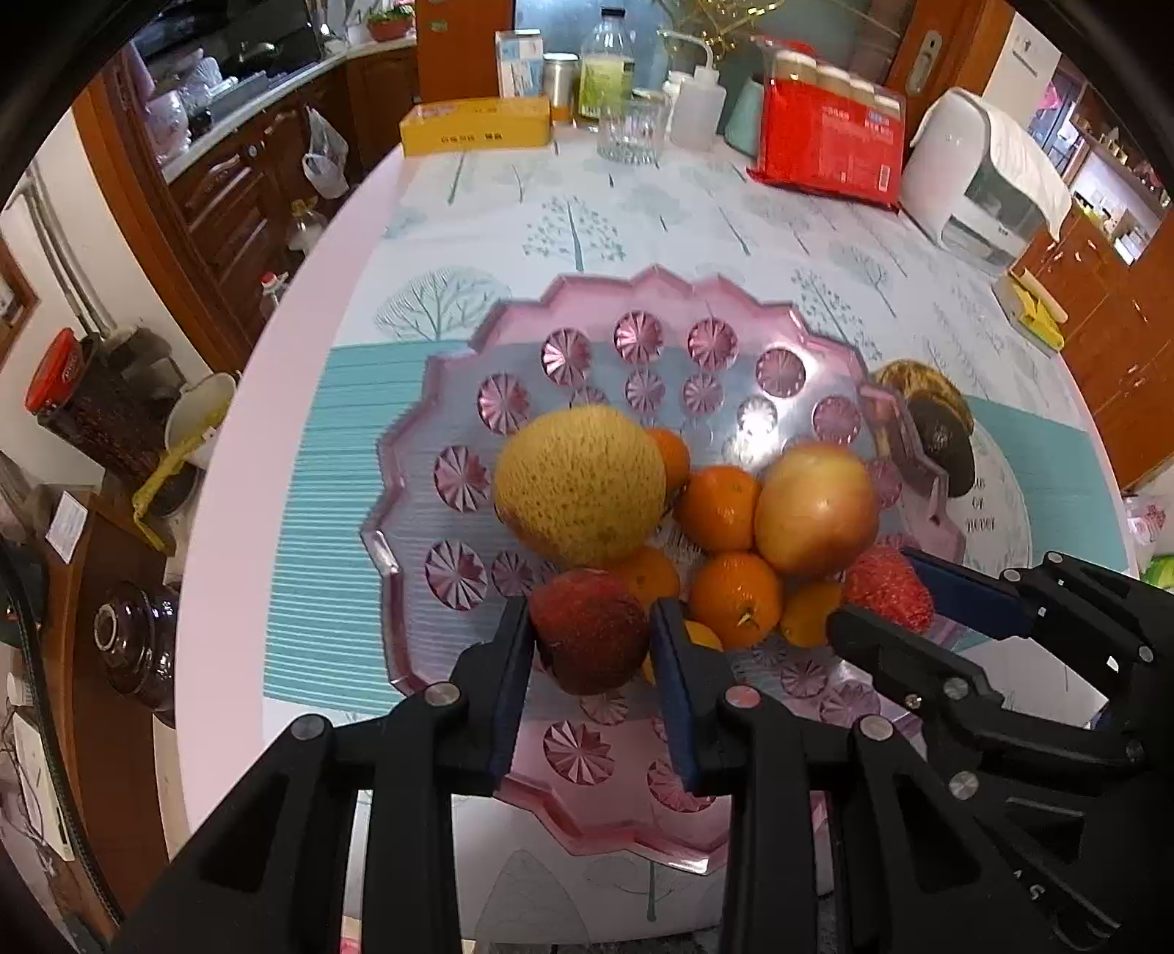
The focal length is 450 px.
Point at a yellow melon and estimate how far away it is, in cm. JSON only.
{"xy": [579, 483], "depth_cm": 14.8}
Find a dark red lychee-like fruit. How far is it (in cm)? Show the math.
Position in the image: (591, 630)
Endpoints: (538, 645), (647, 615)
Span in pixels = sqrt((647 - 538)^2 + (645 - 615)^2) = 113 px
Actual span: about 2.8 cm
Depth = focal length * actual span / span in pixels = 450 * 2.8 / 113 = 11.2 cm
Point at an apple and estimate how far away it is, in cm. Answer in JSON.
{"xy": [815, 509], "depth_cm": 16.9}
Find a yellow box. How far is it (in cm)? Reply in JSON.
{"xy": [478, 124], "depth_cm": 39.0}
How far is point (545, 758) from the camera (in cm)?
14.1
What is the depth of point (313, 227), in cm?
114.3
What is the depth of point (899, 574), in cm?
11.0
